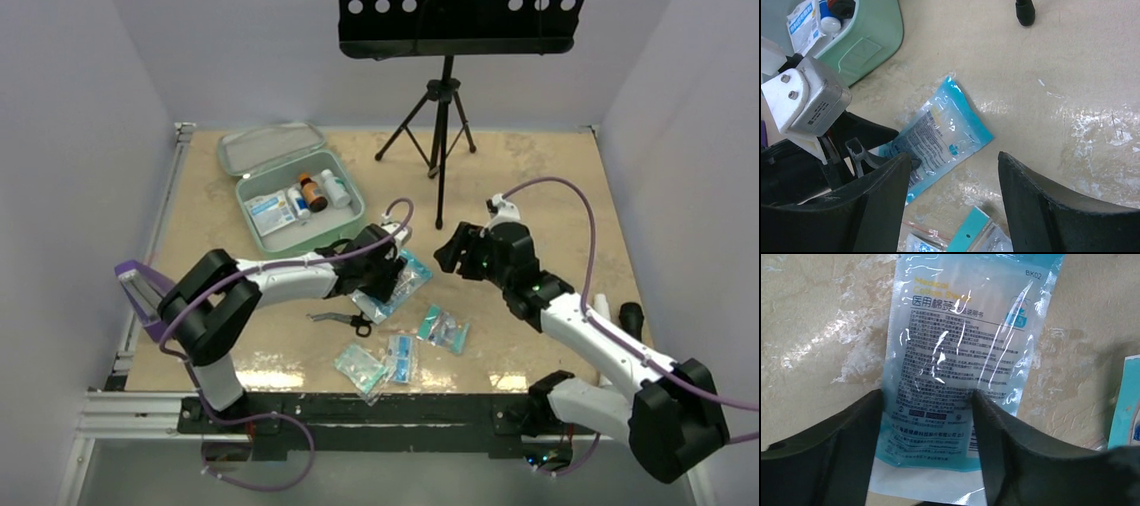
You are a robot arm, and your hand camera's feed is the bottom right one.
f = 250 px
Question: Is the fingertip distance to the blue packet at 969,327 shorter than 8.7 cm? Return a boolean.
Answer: true

